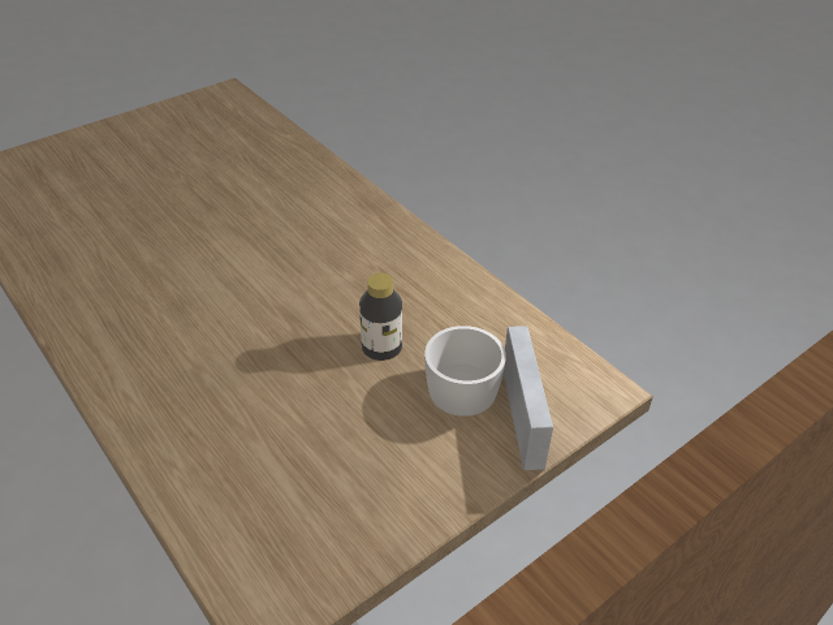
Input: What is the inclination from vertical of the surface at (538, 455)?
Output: 0°
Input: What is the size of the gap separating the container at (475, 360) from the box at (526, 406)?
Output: 0.006 m
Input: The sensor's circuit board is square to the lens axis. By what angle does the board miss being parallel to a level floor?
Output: 47°
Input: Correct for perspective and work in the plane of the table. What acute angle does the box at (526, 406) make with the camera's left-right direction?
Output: 86°
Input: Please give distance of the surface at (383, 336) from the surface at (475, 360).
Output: 0.115 m
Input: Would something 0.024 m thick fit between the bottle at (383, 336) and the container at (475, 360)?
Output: yes
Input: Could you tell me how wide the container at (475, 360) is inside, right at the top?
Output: 0.082 m
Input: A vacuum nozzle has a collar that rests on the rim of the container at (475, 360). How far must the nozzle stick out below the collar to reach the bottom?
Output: 0.056 m
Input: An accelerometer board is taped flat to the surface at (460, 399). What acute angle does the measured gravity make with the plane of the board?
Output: 5°
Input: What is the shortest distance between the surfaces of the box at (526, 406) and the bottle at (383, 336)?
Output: 0.127 m
